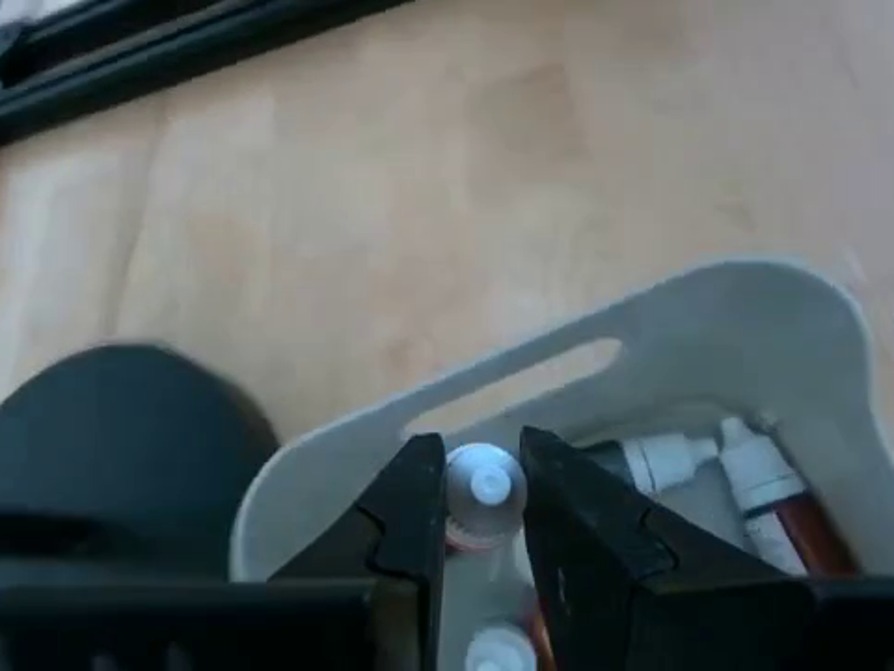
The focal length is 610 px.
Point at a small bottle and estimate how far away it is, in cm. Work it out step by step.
Location: (794, 537)
Opposite edges: (745, 524), (805, 486)
Size in pixels = sqrt((805 - 745)^2 + (524 - 486)^2) = 71 px
Real size: about 1.8 cm
Distance from the camera = focal length * real size / size in pixels = 610 * 1.8 / 71 = 15.5 cm
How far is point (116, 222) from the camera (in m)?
0.307
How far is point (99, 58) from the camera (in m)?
0.333
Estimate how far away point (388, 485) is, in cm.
8.2
